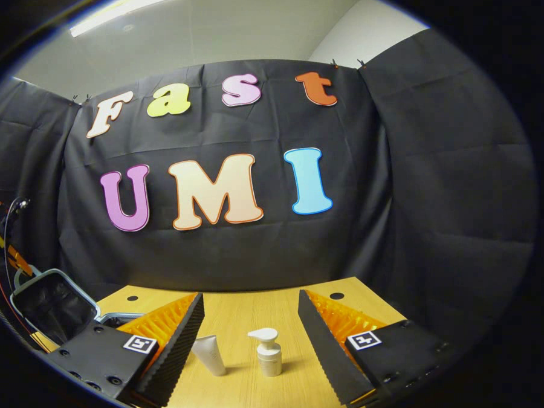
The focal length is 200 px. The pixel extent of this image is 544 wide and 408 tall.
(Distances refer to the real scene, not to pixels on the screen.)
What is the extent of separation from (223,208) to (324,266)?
1.700 ft

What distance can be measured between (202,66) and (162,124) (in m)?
0.547

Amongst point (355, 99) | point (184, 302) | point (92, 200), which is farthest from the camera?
point (355, 99)

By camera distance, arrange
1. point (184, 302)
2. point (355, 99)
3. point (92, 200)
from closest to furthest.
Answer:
point (184, 302) < point (92, 200) < point (355, 99)

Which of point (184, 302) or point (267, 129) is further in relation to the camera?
point (267, 129)

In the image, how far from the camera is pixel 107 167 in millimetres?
684

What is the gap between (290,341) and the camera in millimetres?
411

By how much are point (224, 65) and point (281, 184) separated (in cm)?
92.7

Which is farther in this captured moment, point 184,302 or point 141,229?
point 141,229

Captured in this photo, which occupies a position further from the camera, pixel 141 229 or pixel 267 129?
pixel 267 129

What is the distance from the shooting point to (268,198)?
778 millimetres

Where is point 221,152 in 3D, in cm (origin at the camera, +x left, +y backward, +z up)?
(21.3, -78.7, 25.3)

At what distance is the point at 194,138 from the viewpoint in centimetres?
78.3

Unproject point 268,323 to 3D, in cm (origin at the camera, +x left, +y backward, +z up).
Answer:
(-0.1, -52.2, -44.0)

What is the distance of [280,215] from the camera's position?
0.771m

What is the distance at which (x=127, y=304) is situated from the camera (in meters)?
0.539

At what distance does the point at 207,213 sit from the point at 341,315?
706mm

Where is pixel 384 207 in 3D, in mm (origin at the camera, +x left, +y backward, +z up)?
(-568, -859, -13)

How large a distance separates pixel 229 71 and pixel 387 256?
145.0 cm

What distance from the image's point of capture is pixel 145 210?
2.271ft

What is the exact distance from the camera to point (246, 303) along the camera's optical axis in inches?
26.05

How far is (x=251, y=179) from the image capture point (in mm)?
788

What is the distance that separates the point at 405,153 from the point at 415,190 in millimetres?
216
